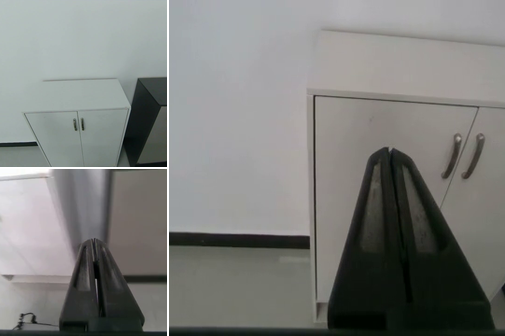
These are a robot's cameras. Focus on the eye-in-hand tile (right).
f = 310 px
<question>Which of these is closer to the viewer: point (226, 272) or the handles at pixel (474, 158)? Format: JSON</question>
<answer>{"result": "handles at pixel (474, 158)"}</answer>
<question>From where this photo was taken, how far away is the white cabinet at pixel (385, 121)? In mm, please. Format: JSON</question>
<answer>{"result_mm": 430}</answer>
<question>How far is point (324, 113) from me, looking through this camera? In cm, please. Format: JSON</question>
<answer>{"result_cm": 41.9}</answer>
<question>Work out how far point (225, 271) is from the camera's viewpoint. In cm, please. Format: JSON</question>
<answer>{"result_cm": 100.2}</answer>
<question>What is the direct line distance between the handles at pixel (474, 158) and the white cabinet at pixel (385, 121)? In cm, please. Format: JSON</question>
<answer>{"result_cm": 16.4}</answer>
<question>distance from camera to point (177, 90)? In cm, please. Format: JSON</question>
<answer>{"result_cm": 71.3}</answer>
